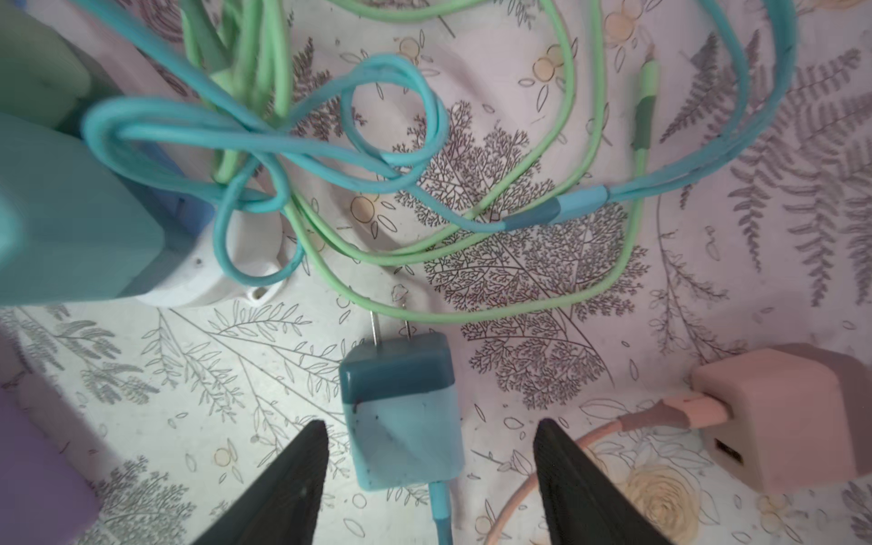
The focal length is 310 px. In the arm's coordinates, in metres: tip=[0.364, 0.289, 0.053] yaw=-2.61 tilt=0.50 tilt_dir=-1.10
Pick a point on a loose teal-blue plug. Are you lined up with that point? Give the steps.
Loose teal-blue plug: pixel (403, 410)
Spot straight below the gripper: (431, 422)
Gap right in the image ≈ -0.010 m
Gap up in the image ≈ 0.003 m
Image right, in the arm's axes = (cos(yaw), sin(yaw)) = (cos(-2.61), sin(-2.61)) = (-0.862, -0.507)
Image up, in the arm's axes = (-sin(yaw), cos(yaw)) = (0.507, -0.862)
Move = gap right * image right + gap up * image up = -0.010 * (-0.862, -0.507) + 0.003 * (0.507, -0.862) = (0.010, 0.002) m
Target = tip + move = (0.364, 0.289) + (0.010, 0.002) = (0.374, 0.291) m
Length of the move = sqrt(0.010^2 + 0.002^2) = 0.010 m
Lined up (within 0.02 m)? 0.010 < 0.02, so yes
